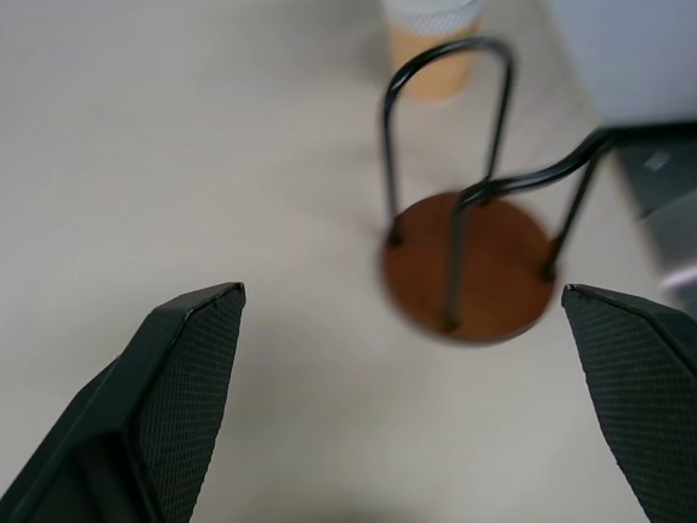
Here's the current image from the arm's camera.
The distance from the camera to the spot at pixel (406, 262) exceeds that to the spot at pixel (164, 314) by 21.5 centimetres.
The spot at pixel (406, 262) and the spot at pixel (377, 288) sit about 2.4 centimetres from each other.
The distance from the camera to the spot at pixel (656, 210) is 46.0 centimetres.
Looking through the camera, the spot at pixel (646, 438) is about 7.4 centimetres away.
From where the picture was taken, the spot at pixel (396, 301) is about 28.5 centimetres away.
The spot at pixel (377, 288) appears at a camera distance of 29.1 centimetres.
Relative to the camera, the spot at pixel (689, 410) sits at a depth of 6.5 centimetres.
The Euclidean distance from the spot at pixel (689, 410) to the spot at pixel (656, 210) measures 47.5 centimetres.
